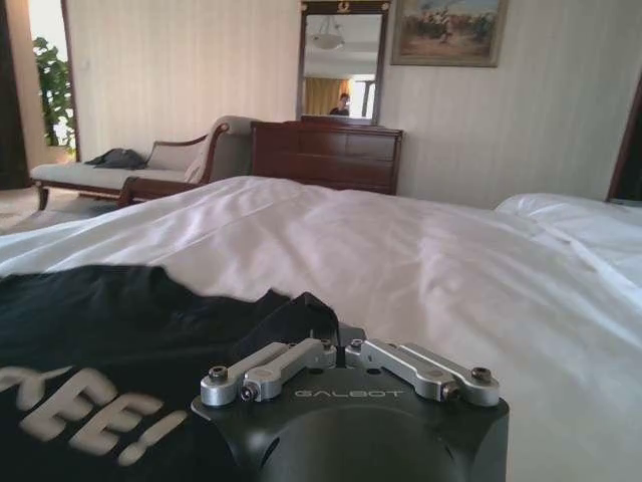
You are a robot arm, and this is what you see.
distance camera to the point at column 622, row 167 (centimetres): 274
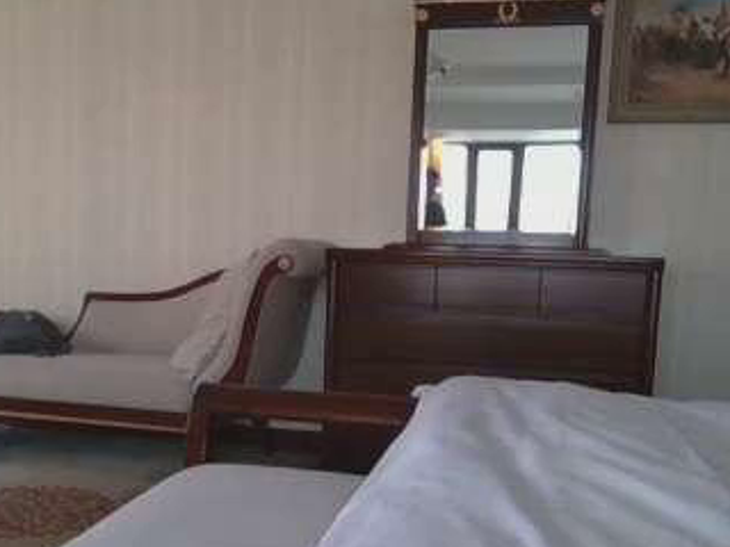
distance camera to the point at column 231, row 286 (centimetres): 321
